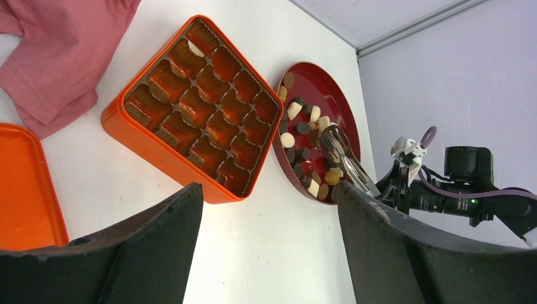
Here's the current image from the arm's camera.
Splitting the photo down the middle, which half would be safe to throw away if the orange lid is needed, left or right? Right.
Turning the photo upside down by spinning it 180 degrees, on which side would the pink cloth @ (71, 30) appear, right or left? Right.
If the robot was trying to centre the orange lid, did its aim overshoot to the left? No.
